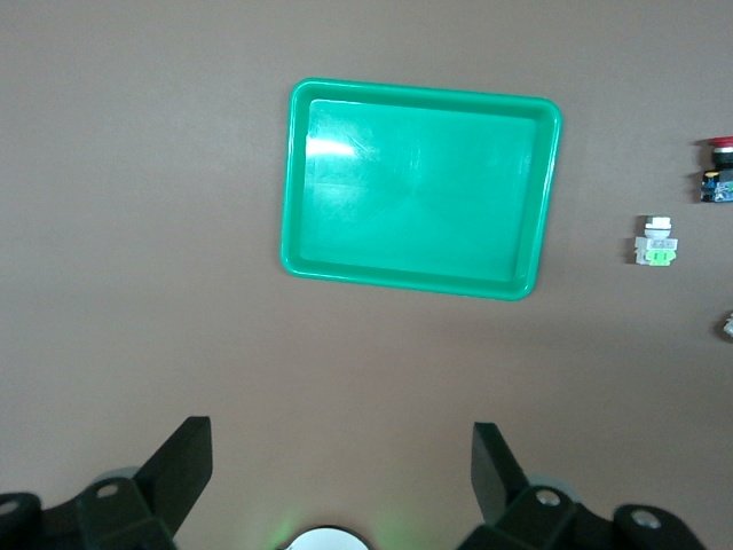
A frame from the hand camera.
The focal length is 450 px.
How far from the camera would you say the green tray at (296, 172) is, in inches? It's roughly 23.0 in from the lens.
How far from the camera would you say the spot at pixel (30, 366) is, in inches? It's roughly 26.8 in from the lens.
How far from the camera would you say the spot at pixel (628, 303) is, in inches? It's roughly 23.6 in from the lens.
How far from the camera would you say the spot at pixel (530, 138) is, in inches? It's roughly 22.2 in from the lens.
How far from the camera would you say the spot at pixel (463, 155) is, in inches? It's roughly 22.6 in from the lens.
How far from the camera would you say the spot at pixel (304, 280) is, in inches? It's roughly 24.5 in from the lens.
